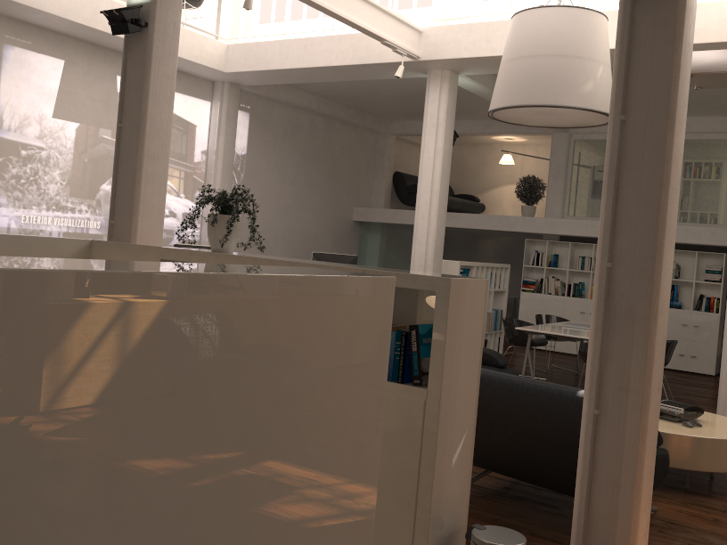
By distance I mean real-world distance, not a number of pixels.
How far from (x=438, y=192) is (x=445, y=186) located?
22 cm

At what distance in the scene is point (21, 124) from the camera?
12.0 metres

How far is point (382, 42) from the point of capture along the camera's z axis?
1136 cm

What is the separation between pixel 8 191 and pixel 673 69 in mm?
10093

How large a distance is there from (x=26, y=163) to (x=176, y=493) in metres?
10.7

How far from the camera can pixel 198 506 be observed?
111 inches

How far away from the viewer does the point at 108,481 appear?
2457mm

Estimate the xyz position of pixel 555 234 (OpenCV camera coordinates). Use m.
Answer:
(4.23, -0.84, 17.59)

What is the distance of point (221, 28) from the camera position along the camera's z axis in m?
15.5

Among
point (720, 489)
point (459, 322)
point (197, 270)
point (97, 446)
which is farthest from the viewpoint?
point (720, 489)

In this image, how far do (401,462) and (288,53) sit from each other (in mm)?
10369

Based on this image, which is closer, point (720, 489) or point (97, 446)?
point (97, 446)

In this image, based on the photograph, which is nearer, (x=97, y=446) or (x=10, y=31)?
(x=97, y=446)

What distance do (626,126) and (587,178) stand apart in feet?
44.4

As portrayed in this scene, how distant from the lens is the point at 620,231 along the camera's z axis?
5.13 m

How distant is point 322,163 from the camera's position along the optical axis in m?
18.8

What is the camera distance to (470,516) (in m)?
6.31

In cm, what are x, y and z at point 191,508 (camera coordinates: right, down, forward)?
(-61, 83, 280)

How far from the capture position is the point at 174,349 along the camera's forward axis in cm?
265

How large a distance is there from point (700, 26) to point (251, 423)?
9299 mm

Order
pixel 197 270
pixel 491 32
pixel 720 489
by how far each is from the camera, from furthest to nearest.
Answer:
pixel 491 32
pixel 720 489
pixel 197 270

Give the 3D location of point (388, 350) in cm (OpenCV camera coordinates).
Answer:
(12, 38, 390)
